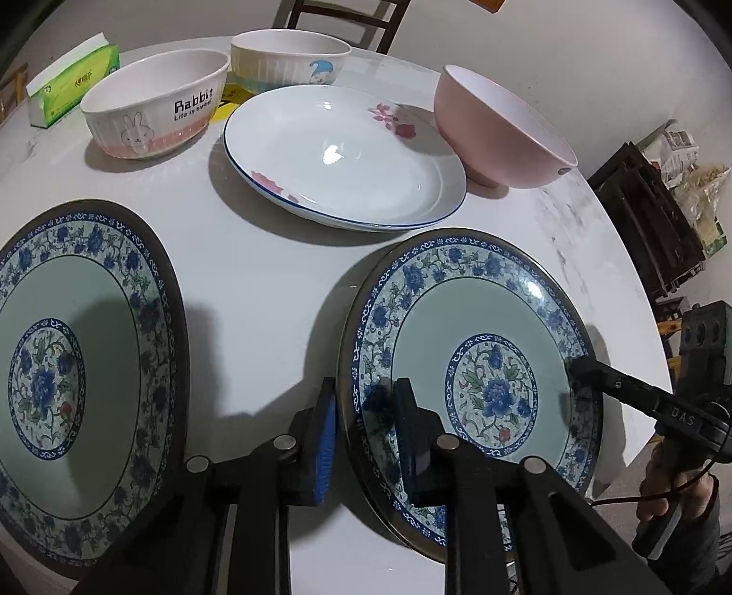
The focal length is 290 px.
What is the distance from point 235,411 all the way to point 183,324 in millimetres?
43

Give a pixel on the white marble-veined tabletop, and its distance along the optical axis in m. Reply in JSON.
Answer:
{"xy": [256, 274], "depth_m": 0.141}

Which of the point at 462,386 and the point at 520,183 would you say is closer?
the point at 462,386

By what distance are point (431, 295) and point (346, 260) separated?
0.051m

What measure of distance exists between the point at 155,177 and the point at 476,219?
247 millimetres

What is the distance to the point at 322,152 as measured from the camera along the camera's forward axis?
0.202m

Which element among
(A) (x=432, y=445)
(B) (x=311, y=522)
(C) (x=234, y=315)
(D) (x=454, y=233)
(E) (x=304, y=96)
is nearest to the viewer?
(A) (x=432, y=445)

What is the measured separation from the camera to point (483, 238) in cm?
17.8

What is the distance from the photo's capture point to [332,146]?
20.9 centimetres

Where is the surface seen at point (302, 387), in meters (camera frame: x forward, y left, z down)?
(0.124, 0.029, 0.040)

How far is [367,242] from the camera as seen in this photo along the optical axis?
6.81 inches

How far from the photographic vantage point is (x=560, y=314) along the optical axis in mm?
181

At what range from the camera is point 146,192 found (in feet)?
0.461

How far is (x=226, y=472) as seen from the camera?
6.6 cm

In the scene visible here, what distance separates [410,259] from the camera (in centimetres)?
15.0

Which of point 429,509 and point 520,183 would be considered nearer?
point 429,509

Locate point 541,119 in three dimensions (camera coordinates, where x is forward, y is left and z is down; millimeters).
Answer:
(237, -195, -203)

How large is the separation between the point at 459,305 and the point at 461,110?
6.01 inches

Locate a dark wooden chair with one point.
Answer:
(350, 15)
